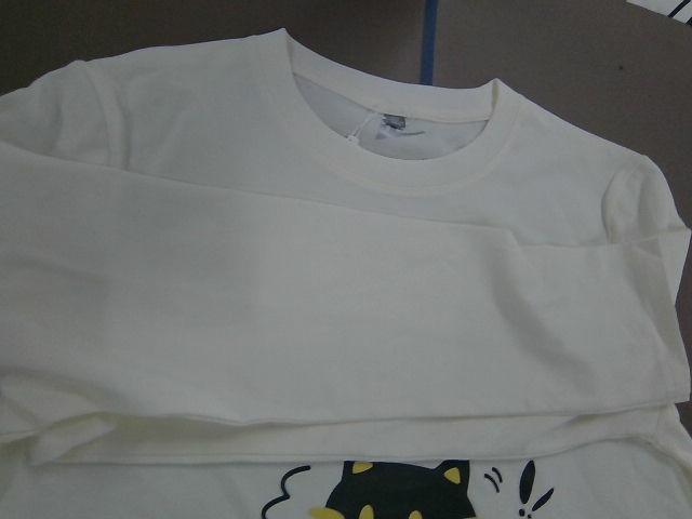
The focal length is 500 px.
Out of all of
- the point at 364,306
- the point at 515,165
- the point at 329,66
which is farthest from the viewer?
the point at 515,165

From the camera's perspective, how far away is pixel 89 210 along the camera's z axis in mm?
277

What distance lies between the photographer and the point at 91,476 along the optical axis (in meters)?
0.253

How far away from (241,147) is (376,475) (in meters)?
0.214

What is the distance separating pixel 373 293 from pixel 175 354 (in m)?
0.122

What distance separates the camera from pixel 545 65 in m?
0.416

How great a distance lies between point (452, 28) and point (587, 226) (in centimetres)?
18.7

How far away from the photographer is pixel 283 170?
0.320 meters

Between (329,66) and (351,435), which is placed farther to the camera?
(329,66)

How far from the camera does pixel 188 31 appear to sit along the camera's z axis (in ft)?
1.055

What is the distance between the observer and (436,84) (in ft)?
1.230

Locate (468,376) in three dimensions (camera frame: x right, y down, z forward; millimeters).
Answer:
(79, 74, 323)

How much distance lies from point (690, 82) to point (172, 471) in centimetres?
54.5

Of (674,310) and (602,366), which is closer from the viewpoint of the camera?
(602,366)

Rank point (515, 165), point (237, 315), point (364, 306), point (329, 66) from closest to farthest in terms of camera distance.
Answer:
1. point (237, 315)
2. point (364, 306)
3. point (329, 66)
4. point (515, 165)

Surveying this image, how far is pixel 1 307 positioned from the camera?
0.254 metres

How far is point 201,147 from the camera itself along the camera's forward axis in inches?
12.03

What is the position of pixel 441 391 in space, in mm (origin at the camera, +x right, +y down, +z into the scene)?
(59, 81, 314)

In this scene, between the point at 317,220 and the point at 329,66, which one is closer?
the point at 317,220

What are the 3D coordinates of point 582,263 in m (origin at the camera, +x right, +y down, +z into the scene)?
(0.179, 0.001, 0.382)

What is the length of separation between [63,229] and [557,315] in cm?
32.3

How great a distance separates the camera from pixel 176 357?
0.272 meters

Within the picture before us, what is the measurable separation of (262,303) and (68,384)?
0.348 feet
